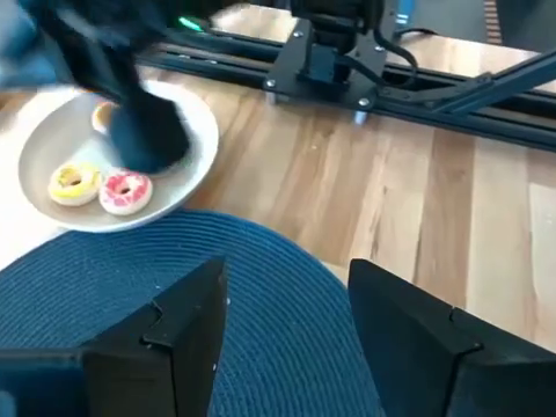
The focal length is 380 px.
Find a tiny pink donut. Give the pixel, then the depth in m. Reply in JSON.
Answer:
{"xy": [126, 191], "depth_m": 0.355}

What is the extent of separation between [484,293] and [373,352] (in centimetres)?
27.9

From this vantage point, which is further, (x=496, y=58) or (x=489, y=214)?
(x=496, y=58)

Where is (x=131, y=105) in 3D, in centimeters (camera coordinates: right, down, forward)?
(-8.4, -5.9, 21.1)

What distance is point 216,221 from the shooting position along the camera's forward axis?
14.15 inches

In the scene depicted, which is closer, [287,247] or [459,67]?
[287,247]

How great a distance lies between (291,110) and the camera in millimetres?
458

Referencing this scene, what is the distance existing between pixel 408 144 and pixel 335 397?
11.05 inches

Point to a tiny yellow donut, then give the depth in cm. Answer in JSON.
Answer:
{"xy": [75, 182], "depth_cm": 35.8}

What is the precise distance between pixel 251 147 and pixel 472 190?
0.769ft

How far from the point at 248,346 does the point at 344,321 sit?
0.08 m

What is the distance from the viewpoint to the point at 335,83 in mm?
441

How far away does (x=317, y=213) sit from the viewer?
1.208 feet

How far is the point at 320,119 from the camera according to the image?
44.8 centimetres

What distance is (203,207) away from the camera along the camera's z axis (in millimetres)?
371

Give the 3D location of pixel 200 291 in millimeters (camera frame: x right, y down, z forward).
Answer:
(-17, 18, 80)

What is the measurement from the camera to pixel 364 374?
28.0 cm

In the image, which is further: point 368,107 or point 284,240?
point 368,107

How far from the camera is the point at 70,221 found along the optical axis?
1.088ft
